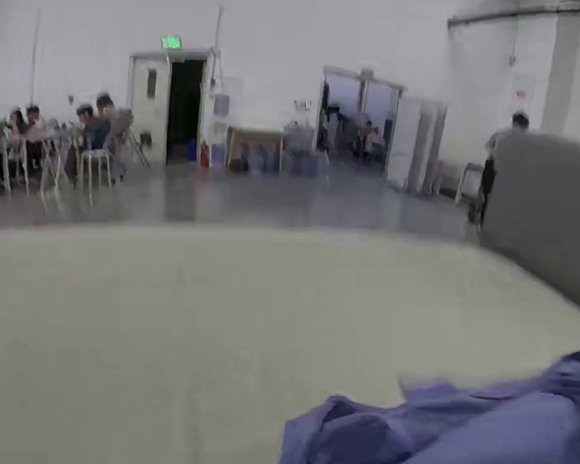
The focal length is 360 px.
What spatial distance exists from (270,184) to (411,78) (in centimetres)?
403.8

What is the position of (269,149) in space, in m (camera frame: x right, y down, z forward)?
(-0.371, -1.490, 6.523)

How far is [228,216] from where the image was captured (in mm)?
3465

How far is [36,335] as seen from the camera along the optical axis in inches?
19.48

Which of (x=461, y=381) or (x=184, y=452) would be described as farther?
(x=461, y=381)

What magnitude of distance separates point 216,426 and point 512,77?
937.9 cm

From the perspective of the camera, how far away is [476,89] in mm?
7308

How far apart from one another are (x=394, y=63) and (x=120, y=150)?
535.1 centimetres

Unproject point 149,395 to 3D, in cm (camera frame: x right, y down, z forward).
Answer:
(-18.1, 19.6, 40.3)

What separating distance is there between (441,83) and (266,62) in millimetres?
3629

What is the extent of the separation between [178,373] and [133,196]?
159.25 inches

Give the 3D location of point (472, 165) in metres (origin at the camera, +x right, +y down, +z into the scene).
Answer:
(3.237, -1.360, 6.126)

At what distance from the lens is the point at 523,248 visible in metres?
1.139

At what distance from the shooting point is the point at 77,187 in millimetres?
4492

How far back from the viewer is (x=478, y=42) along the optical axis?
699.3cm

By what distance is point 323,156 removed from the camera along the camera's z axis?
655.3 centimetres

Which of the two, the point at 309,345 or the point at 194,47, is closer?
the point at 309,345

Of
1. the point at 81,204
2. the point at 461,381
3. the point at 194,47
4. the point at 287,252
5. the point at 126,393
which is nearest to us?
the point at 126,393

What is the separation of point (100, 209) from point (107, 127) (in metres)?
1.745

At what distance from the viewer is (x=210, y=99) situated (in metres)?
6.443

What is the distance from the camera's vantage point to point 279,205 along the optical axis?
13.908 feet

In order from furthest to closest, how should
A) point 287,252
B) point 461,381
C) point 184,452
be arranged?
point 287,252, point 461,381, point 184,452

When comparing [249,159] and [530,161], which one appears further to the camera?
[249,159]
